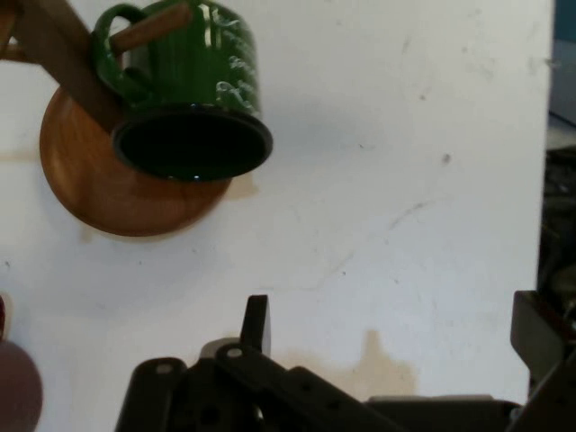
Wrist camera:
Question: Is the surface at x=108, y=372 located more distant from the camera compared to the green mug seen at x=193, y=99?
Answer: yes

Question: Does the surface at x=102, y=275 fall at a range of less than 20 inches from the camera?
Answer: yes

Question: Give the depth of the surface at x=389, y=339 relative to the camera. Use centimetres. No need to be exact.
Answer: ~38 centimetres

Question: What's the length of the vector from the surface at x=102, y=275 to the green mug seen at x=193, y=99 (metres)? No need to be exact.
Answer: ~0.18 metres

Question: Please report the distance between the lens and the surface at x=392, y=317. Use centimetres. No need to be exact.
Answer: ~38 centimetres

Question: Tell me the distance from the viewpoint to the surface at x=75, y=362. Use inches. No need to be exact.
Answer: ~15 inches

